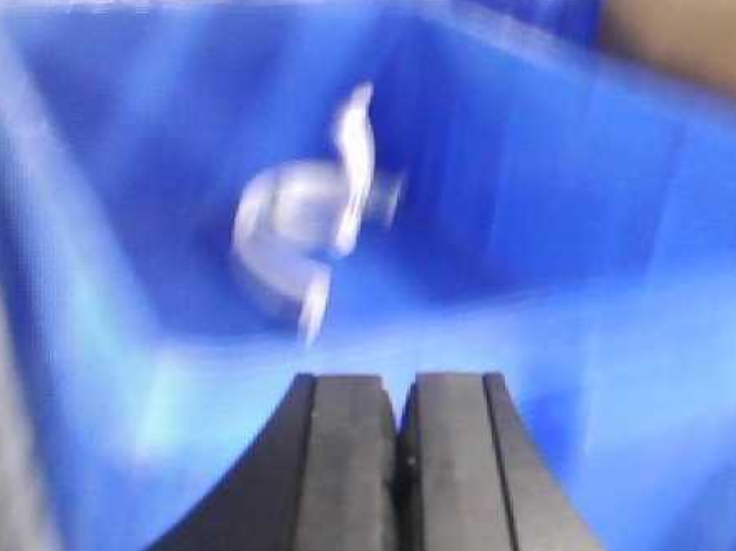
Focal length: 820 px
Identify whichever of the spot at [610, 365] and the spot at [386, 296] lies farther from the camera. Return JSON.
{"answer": "spot at [386, 296]"}
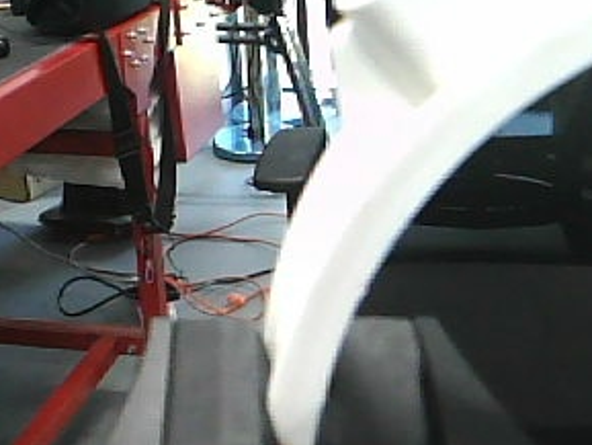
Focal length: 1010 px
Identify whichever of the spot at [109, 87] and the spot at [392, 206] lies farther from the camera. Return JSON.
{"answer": "spot at [109, 87]"}
